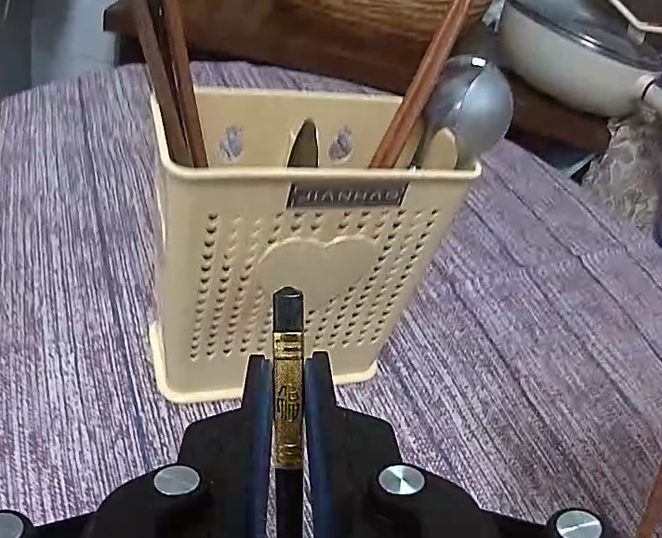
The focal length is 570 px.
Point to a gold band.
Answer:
[287,400]

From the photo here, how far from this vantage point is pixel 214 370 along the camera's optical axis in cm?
29.4

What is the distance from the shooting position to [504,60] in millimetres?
893

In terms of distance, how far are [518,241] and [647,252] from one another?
0.174 meters

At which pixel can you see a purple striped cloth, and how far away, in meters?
(521, 363), 0.385 meters

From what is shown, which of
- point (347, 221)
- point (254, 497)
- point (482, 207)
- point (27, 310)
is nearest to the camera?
point (254, 497)

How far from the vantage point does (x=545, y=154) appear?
2.781 feet

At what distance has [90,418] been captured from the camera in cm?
27.7

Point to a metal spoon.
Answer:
(468, 108)

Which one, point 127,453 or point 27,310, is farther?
point 27,310

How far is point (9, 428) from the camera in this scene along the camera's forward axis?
256 millimetres

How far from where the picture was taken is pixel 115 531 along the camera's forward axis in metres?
0.067

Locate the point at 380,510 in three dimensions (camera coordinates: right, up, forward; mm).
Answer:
(8, -35, 77)

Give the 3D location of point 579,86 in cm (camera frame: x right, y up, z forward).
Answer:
(36.9, 25.9, 74.8)

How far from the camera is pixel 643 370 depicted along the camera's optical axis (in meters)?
0.406

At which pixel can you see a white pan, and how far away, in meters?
(576, 47), 0.709 meters

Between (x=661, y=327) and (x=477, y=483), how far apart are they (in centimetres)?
27.1

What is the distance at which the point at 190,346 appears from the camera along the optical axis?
274mm

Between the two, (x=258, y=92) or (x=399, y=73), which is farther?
(x=399, y=73)

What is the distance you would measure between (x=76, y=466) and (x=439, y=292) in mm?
276

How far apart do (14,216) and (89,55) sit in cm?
59.8

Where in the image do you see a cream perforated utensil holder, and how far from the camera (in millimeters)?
(310, 252), 248 millimeters
